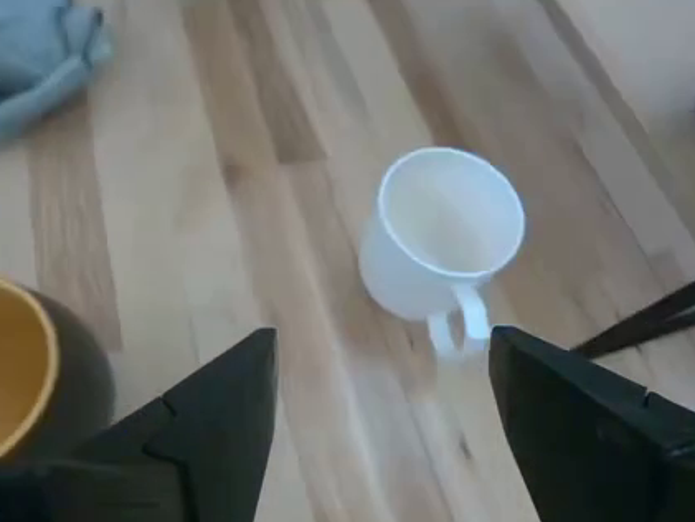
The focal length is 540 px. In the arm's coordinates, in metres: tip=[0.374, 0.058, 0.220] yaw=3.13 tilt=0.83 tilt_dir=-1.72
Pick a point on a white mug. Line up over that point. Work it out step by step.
White mug: pixel (448, 225)
Going straight down, the gripper lands at: (293, 461)
Error right in the picture ≈ 0.095 m
Error up in the picture ≈ 0.145 m
Picture right, in the arm's axes = (cos(yaw), sin(yaw)) = (cos(3.13), sin(3.13)) = (-1.000, 0.012)
Picture up, in the arm's axes = (-sin(yaw), cos(yaw)) = (-0.012, -1.000)
Move = error right * picture right + error up * picture up = 0.095 * (-1.000, 0.012) + 0.145 * (-0.012, -1.000) = (-0.097, -0.144) m
Target = tip + move = (0.374, 0.058) + (-0.097, -0.144) = (0.277, -0.086) m
Distance to move = sqrt((-0.097)^2 + (-0.144)^2) = 0.174 m
Lined up before moving (within 0.02 m)? 0.174 >= 0.02, so no
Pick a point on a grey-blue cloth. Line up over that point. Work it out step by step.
Grey-blue cloth: pixel (4, 50)
Going straight down, the gripper lands at: (293, 461)
Error right in the picture ≈ -0.220 m
Error up in the picture ≈ 0.269 m
Picture right, in the arm's axes = (cos(yaw), sin(yaw)) = (cos(3.13), sin(3.13)) = (-1.000, 0.012)
Picture up, in the arm's axes = (-sin(yaw), cos(yaw)) = (-0.012, -1.000)
Move = error right * picture right + error up * picture up = -0.220 * (-1.000, 0.012) + 0.269 * (-0.012, -1.000) = (0.217, -0.272) m
Target = tip + move = (0.374, 0.058) + (0.217, -0.272) = (0.591, -0.214) m
Distance to move = sqrt(0.217^2 + (-0.272)^2) = 0.348 m
Lined up before moving (within 0.02 m)? 0.348 >= 0.02, so no
